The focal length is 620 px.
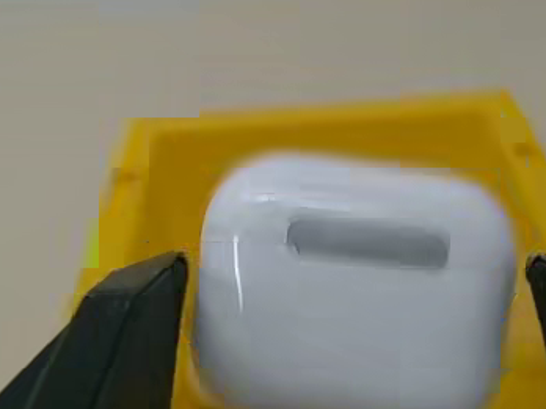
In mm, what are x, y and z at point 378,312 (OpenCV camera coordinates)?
(15, 16, 89)

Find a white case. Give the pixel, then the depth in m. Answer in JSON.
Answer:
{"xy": [345, 285], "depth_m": 0.089}

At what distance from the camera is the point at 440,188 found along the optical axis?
0.092 m

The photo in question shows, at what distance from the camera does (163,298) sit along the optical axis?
0.299ft

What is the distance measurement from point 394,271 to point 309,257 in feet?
0.041

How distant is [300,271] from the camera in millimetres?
90

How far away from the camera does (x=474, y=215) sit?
0.089 m

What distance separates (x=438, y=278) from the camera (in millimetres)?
89

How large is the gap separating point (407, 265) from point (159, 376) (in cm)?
3.9

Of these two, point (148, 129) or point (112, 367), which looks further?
point (148, 129)

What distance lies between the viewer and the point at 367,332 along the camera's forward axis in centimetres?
8.9

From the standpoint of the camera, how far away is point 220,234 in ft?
0.306

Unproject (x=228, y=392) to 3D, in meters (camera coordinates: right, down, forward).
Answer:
(-0.007, 0.029, 0.093)

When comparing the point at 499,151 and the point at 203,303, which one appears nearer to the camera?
the point at 203,303

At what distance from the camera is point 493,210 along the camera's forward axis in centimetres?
9.1
